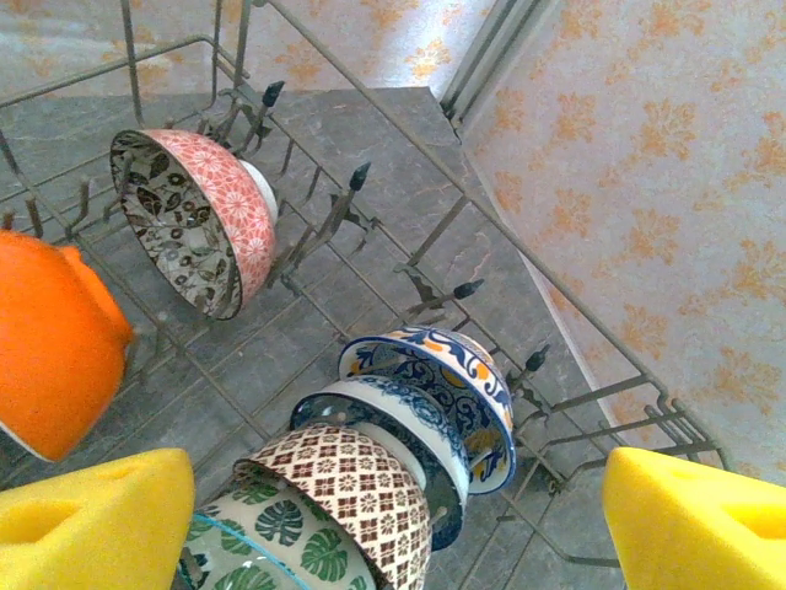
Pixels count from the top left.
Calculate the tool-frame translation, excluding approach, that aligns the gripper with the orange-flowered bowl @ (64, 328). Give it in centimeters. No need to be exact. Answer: left by 14 centimeters, then down by 3 centimeters
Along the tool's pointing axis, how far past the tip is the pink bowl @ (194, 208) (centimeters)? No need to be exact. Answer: roughly 24 centimeters
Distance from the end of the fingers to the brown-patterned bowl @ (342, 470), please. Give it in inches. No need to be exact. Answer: roughly 5 inches
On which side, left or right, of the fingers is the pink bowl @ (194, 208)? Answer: left
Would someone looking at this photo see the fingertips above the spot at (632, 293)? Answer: no
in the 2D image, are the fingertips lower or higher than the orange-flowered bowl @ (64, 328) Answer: lower
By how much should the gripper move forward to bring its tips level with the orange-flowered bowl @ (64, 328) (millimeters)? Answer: roughly 101 millimeters
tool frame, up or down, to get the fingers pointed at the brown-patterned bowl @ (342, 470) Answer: down
